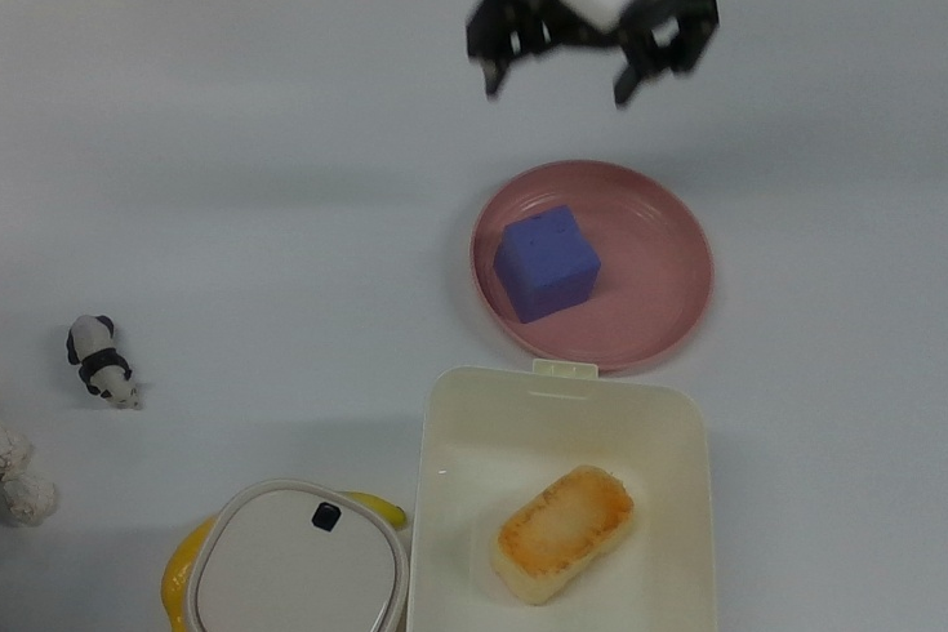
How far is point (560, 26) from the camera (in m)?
0.712
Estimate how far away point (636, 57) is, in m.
0.733
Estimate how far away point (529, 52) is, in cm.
72.8
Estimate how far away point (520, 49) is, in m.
0.734
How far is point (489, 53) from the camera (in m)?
0.746
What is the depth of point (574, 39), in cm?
71.2
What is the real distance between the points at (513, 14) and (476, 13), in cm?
3.7
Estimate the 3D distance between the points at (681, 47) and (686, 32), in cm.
1.7
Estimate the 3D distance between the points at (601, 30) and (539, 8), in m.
0.045
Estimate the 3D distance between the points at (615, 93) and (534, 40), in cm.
10.4
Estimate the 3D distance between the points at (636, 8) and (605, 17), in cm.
7.5
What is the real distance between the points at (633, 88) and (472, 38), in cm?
12.3
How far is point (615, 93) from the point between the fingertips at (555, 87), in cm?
4.3
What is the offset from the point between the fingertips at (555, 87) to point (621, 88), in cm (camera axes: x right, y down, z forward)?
4.5, 0.2, -0.3
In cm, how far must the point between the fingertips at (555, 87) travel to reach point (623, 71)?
4.7
